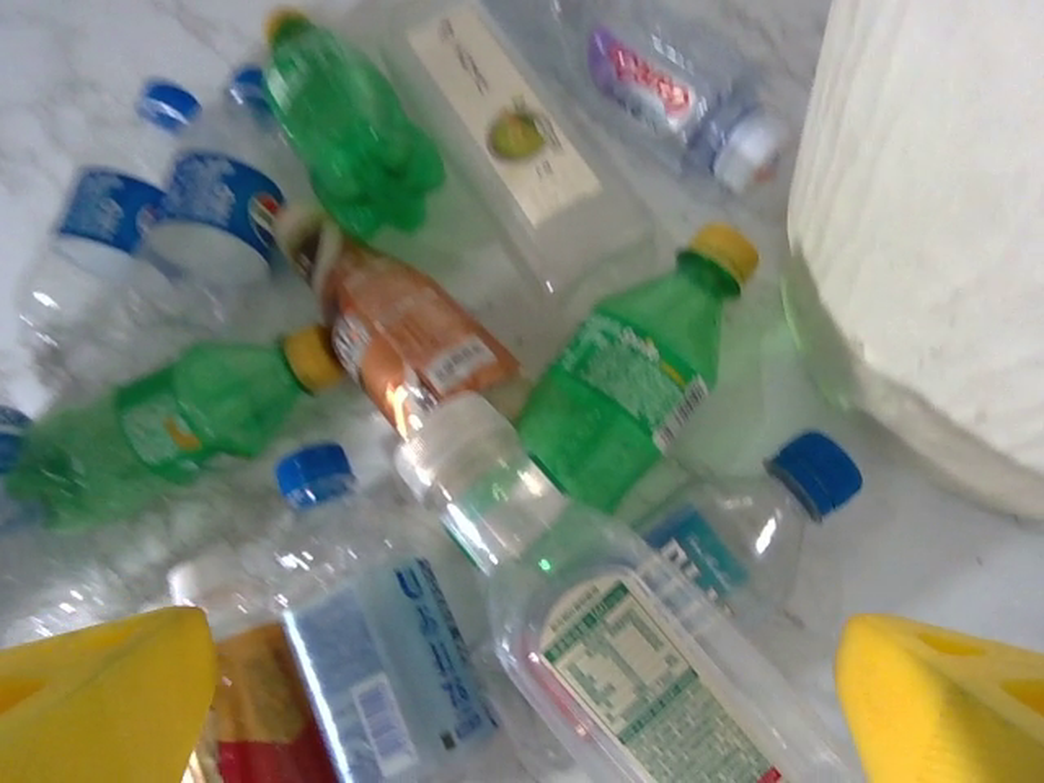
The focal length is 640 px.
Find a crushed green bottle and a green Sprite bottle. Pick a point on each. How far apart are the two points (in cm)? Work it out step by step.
Crushed green bottle: pixel (376, 167), depth ≈ 29.2 cm
Green Sprite bottle: pixel (617, 395), depth ≈ 24.0 cm
Gap across the image ≈ 14.6 cm
Depth gap = 29.2 − 24.0 = 5.2 cm
Distance = √(gap across the image² + depth gap²) = √(14.6² + 5.2²) = 15.5 cm
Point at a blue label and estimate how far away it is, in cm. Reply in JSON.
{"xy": [216, 191], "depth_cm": 30.8}
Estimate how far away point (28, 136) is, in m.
0.42
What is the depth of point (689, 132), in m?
0.28
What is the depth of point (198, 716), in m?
0.09
